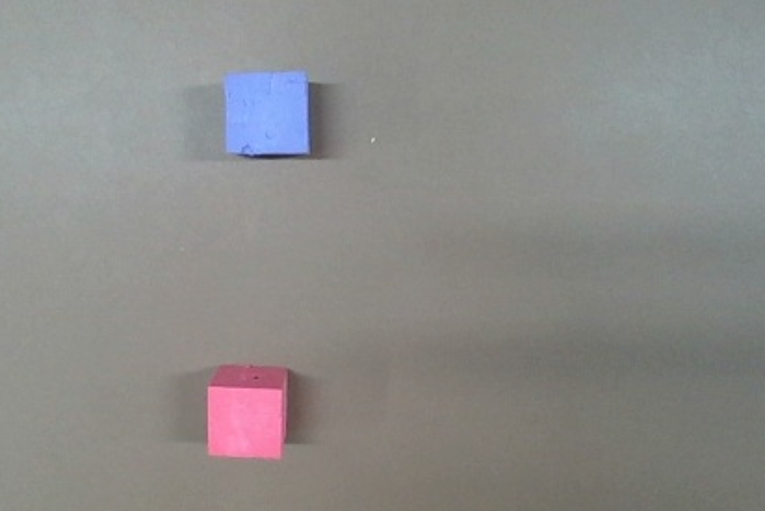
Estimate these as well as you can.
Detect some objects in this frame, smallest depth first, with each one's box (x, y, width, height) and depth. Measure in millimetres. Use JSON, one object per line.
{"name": "blue cube", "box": [225, 71, 85, 85], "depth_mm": 536}
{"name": "pink cube", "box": [208, 366, 82, 93], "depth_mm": 578}

